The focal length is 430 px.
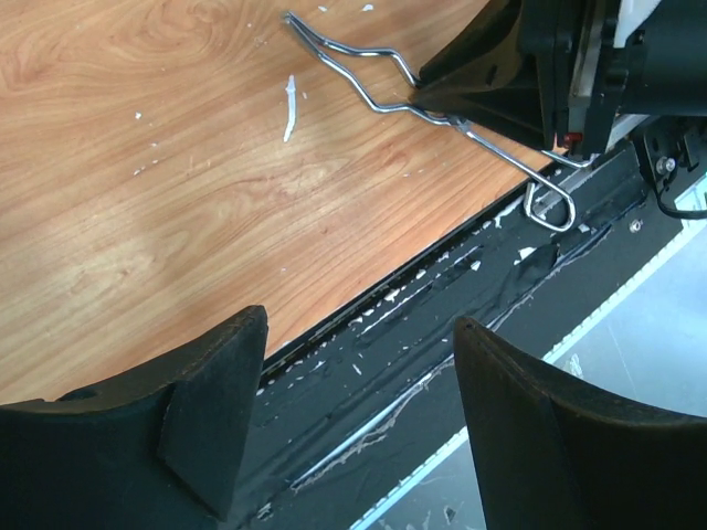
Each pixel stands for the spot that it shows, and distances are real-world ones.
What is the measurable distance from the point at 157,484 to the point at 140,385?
18 millimetres

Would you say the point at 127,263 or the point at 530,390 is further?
the point at 127,263

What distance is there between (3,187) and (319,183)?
14.4cm

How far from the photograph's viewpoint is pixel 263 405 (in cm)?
24.7

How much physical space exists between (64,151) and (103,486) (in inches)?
7.19

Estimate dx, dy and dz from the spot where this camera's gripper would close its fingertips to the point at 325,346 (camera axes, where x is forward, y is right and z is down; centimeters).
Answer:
(10.8, -2.0, 2.7)

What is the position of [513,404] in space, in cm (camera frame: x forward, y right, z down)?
(9.0, 3.2, 2.9)

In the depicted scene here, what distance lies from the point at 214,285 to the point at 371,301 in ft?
0.303

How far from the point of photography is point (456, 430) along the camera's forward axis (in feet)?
0.991

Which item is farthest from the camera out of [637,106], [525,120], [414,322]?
[414,322]

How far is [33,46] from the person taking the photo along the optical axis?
0.182m

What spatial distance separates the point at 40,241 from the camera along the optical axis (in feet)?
0.635

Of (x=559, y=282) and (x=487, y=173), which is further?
(x=559, y=282)

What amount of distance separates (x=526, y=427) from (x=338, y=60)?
21.2cm

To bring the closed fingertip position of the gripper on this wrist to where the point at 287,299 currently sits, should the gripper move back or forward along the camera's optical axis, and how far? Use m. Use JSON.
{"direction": "forward", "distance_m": 0.094}

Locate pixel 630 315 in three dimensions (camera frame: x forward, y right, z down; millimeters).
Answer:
(357, 225, 39)

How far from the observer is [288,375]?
0.824 ft

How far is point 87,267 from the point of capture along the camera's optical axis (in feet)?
0.664

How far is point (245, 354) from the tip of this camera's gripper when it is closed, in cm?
4.0

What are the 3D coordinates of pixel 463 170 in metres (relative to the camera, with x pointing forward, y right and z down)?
(0.274, 0.066, -0.063)

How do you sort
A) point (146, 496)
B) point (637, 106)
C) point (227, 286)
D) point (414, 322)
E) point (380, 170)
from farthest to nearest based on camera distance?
1. point (414, 322)
2. point (380, 170)
3. point (227, 286)
4. point (637, 106)
5. point (146, 496)

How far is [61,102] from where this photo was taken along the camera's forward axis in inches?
7.42

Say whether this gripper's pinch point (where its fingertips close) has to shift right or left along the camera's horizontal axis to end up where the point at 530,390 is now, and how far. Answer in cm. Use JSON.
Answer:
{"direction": "right", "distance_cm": 3.4}

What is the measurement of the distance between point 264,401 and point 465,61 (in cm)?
21.3

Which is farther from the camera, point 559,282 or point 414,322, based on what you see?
point 559,282

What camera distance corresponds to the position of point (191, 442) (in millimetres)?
88

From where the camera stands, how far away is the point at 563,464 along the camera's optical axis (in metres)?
0.068
